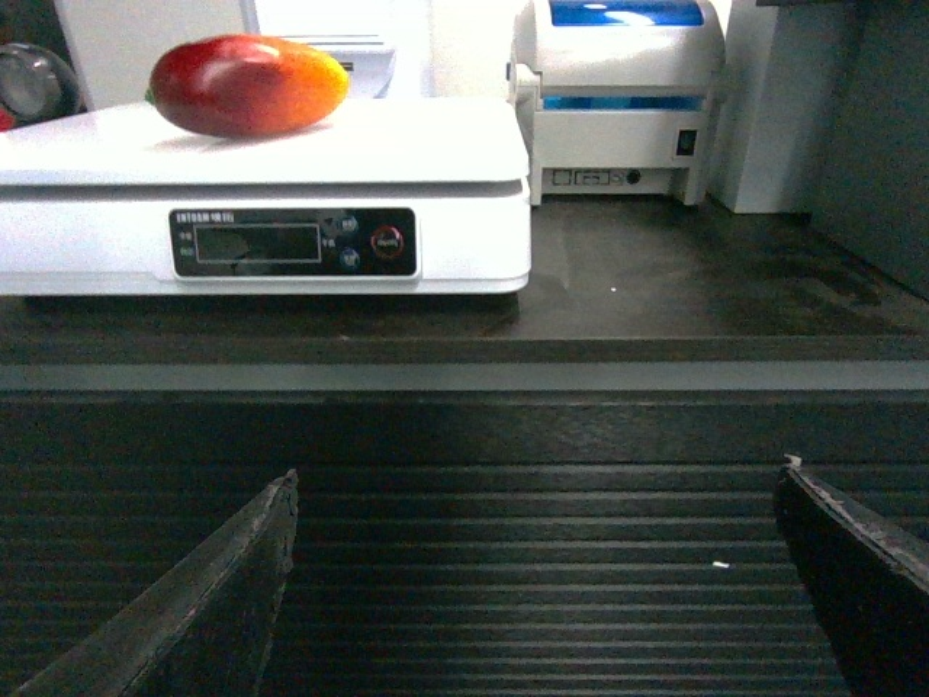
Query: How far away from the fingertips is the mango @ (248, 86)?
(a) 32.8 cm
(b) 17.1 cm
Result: a
